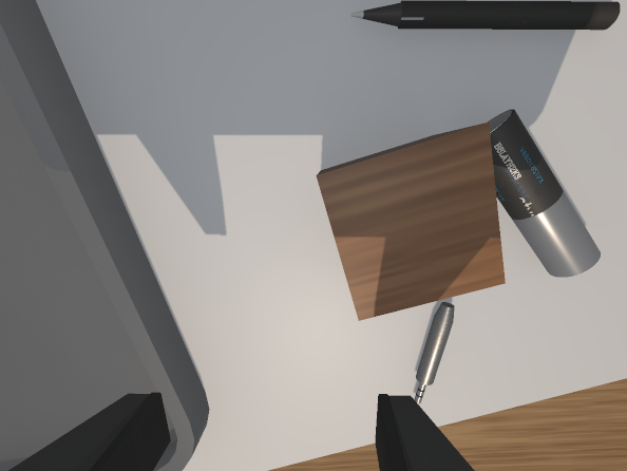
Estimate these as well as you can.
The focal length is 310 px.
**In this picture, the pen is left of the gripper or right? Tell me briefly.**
Right!

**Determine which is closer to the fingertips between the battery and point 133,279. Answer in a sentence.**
My pick is point 133,279.

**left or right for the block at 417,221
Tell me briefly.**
Right, no doubt.

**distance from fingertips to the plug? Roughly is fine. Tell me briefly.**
87 millimetres, roughly.

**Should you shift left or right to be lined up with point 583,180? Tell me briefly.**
Looks like right.

